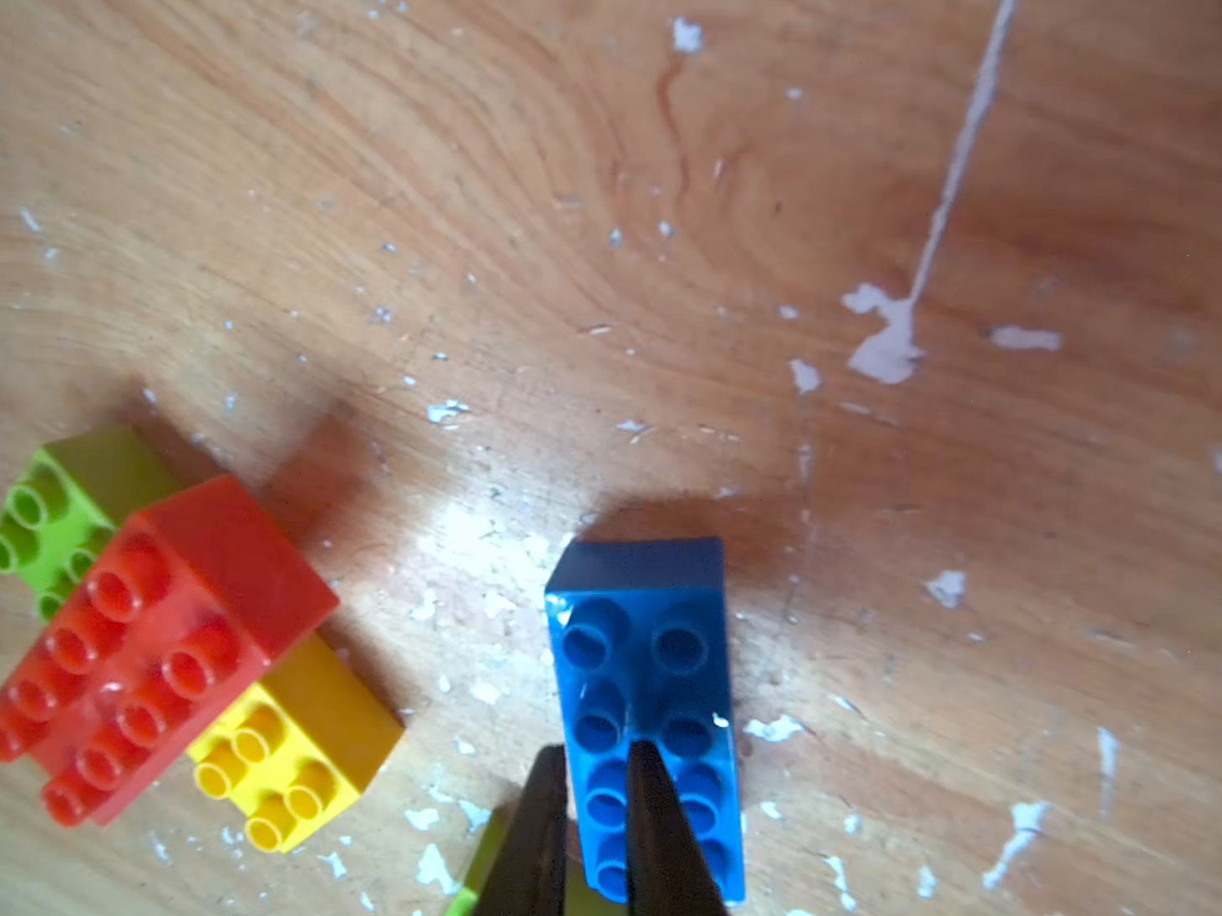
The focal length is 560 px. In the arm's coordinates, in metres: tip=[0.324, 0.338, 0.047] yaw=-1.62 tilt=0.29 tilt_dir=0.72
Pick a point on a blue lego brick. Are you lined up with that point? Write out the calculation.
Blue lego brick: at (643, 660)
Going straight down, the gripper lands at: (612, 739)
Offset right in the picture ≈ 0.005 m
Offset up in the picture ≈ 0.016 m
Picture right, in the arm's axes = (cos(yaw), sin(yaw)) = (cos(-1.62), sin(-1.62)) = (-0.049, -0.999)
Picture up, in the arm's axes = (-sin(yaw), cos(yaw)) = (0.999, -0.049)
Move = offset right * picture right + offset up * picture up = 0.005 * (-0.049, -0.999) + 0.016 * (0.999, -0.049) = (0.016, -0.006) m
Target = tip + move = (0.324, 0.338) + (0.016, -0.006) = (0.340, 0.332) m
Length of the move = sqrt(0.016^2 + (-0.006)^2) = 0.017 m
Lined up (within 0.02 m)? 0.017 < 0.02, so yes
